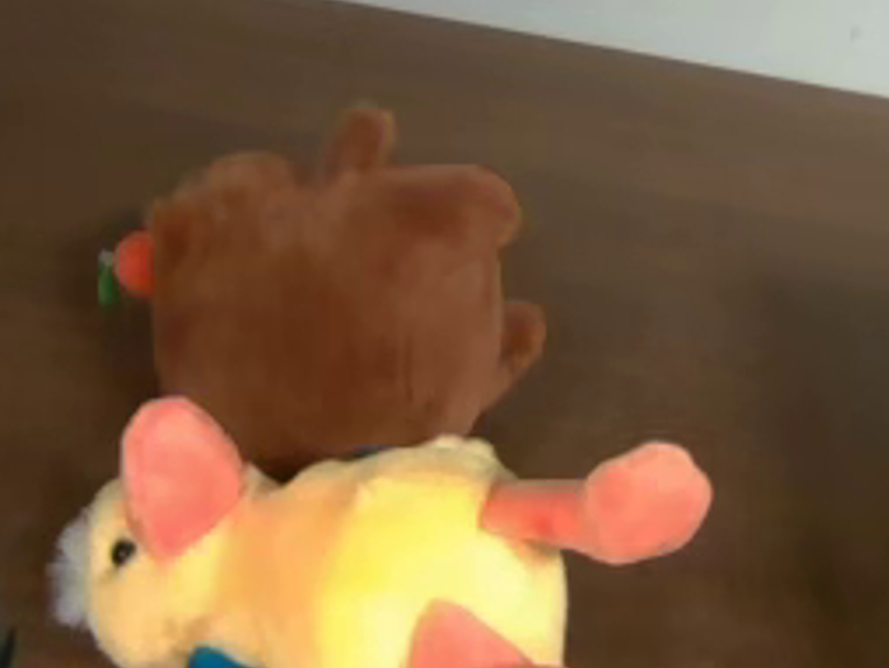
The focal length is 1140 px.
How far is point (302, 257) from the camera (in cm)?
29.6
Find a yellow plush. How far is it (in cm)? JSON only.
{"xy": [348, 596], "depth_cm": 21.9}
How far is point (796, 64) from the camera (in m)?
0.63
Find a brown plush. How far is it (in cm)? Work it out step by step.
Pixel: (341, 334)
Opposite edges: (160, 366), (515, 228)
Apparent size = sqrt((515 - 160)^2 + (366 - 228)^2) = 381 px
Real size: about 10.2 cm
Depth = focal length * real size / apparent size = 1140 * 10.2 / 381 = 30.5 cm
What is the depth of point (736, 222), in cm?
48.9
